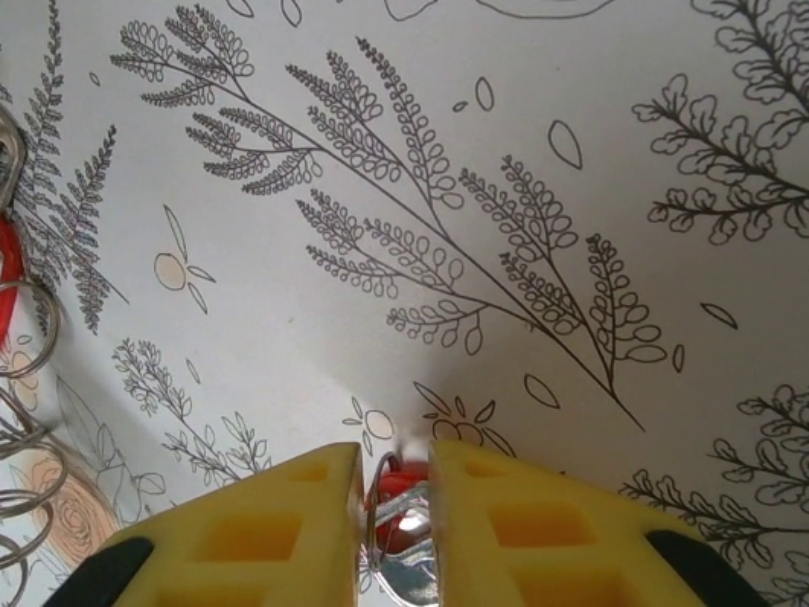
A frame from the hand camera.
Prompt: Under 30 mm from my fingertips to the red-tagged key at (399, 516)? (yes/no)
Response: Yes

